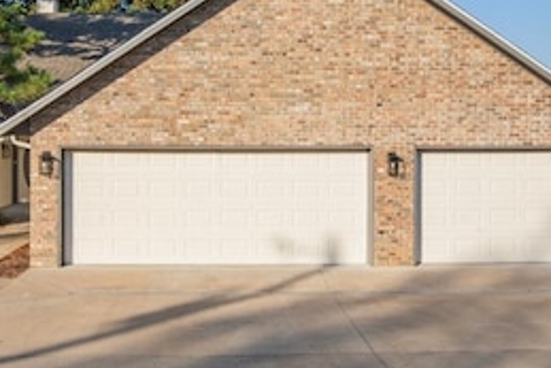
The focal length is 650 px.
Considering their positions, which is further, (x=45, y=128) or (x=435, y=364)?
(x=45, y=128)

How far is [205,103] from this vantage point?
35.5 feet

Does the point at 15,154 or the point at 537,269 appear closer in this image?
the point at 537,269

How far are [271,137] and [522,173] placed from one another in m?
4.38

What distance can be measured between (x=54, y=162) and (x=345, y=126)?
4.95 m

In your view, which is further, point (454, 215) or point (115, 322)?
point (454, 215)

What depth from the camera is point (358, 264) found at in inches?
446

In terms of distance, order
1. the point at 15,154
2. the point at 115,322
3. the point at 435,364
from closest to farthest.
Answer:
the point at 435,364, the point at 115,322, the point at 15,154

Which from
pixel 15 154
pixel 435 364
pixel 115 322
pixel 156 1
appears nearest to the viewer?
pixel 435 364

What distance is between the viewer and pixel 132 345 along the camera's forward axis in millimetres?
6680

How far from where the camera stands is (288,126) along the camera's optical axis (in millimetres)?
10983

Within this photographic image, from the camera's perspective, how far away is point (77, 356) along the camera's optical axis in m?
6.28

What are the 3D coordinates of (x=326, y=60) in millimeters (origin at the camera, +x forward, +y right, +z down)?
(11008, 832, -2118)

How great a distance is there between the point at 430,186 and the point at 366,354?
5.42 m

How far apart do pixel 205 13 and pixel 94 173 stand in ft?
10.9

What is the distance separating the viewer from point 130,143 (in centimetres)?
1071

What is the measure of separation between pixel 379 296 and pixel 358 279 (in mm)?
1079

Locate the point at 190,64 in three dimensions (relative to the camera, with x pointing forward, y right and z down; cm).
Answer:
(1077, -147, -204)

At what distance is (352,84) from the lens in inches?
436

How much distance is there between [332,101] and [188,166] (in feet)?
8.87

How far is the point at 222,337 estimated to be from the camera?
7.06 m

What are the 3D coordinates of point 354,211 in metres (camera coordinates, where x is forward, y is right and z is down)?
(11.34, 1.29, 0.44)

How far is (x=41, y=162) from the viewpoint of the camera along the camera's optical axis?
10.5m
